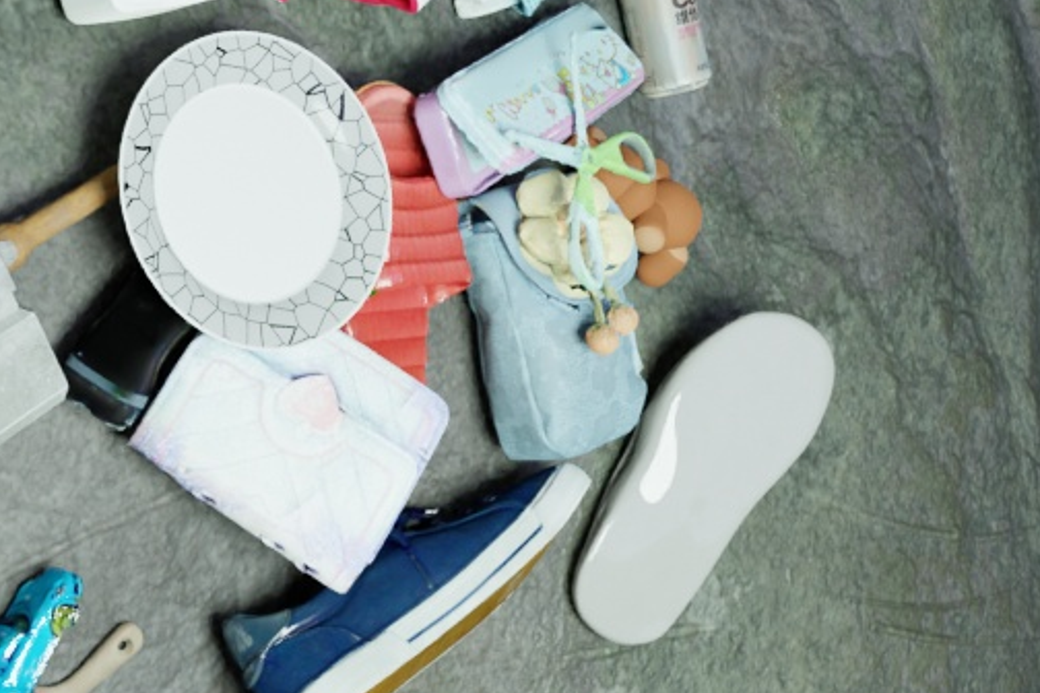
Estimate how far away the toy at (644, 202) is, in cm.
134.3
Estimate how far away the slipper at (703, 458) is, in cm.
136.6
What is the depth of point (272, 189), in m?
1.103
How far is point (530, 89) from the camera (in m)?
1.224
